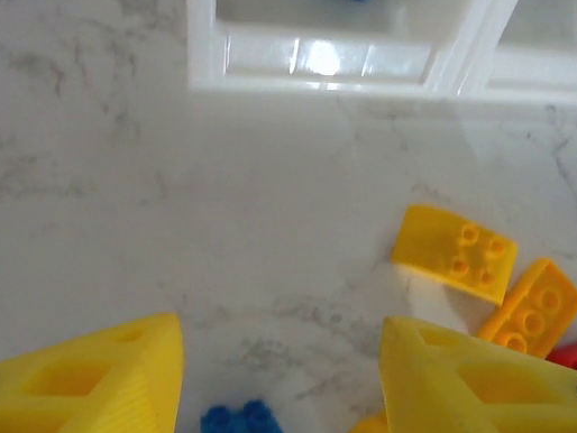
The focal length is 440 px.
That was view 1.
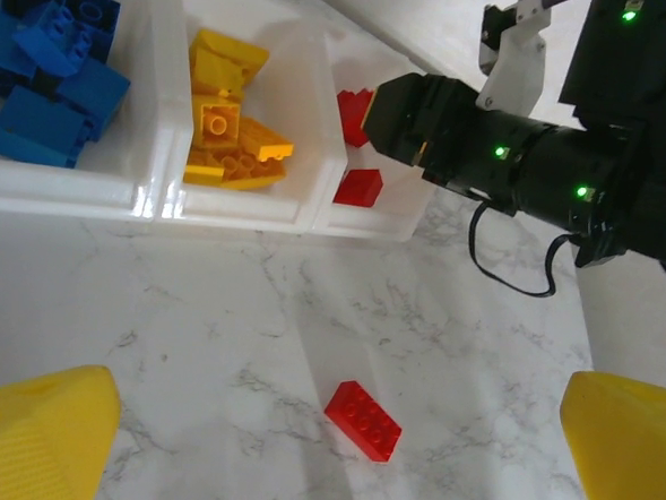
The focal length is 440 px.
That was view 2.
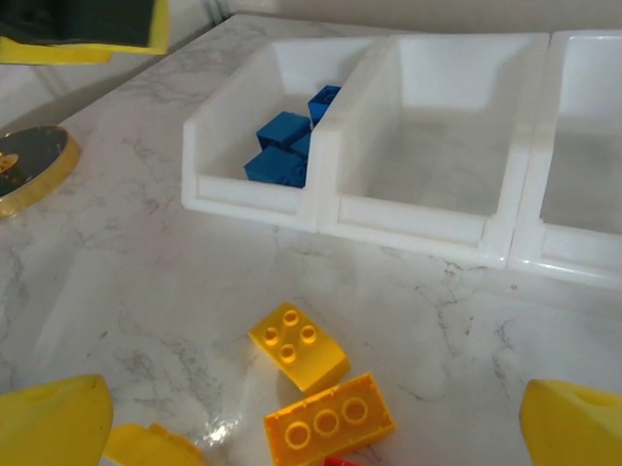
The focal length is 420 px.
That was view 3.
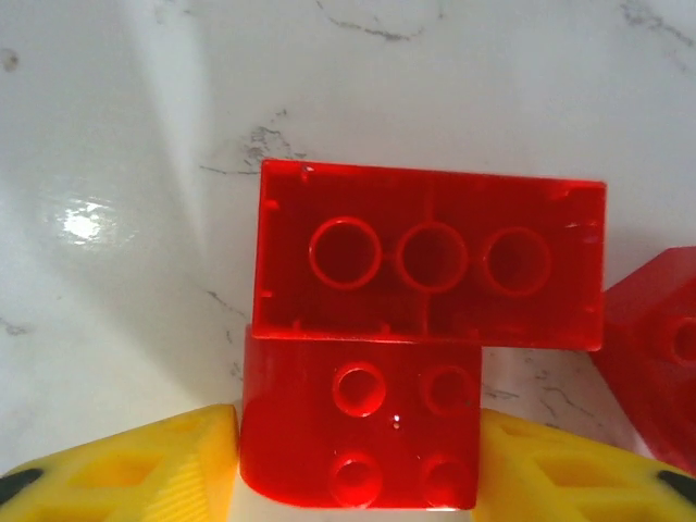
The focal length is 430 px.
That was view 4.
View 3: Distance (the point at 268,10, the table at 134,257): 52 centimeters
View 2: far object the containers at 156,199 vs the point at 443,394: the point at 443,394
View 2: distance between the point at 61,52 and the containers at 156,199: 10 centimeters
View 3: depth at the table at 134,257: 35 centimeters
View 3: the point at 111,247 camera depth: 36 centimeters
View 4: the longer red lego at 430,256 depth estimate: 8 centimeters
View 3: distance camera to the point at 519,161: 23 centimeters
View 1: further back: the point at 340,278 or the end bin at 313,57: the point at 340,278
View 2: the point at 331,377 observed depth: 37 centimeters
